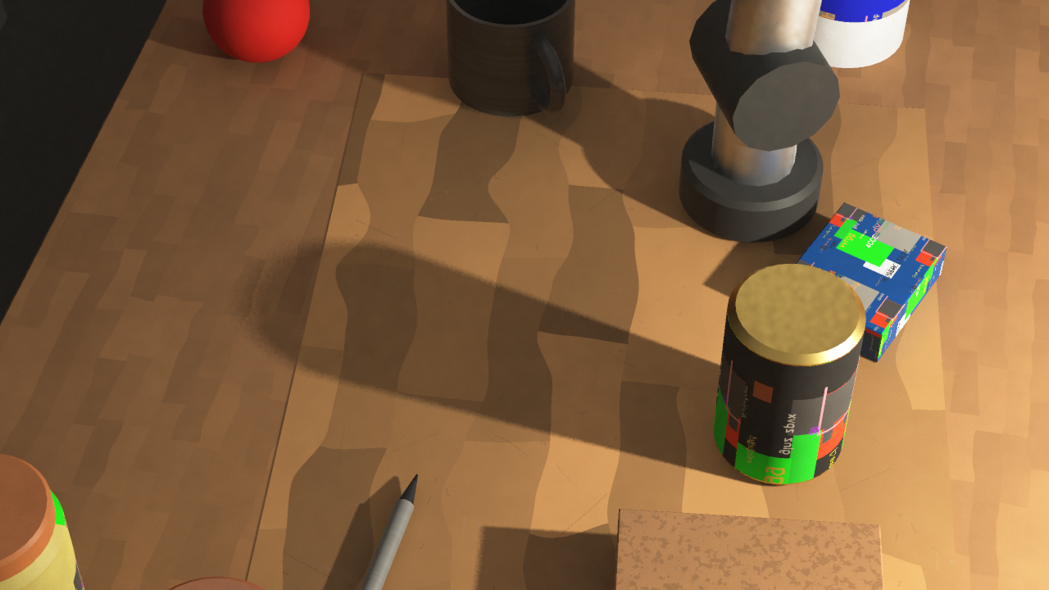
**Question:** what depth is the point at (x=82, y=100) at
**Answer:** about 1.63m

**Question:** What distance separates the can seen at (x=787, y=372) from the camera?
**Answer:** about 1.03m

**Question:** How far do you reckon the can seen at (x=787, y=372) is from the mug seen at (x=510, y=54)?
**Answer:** about 0.35m

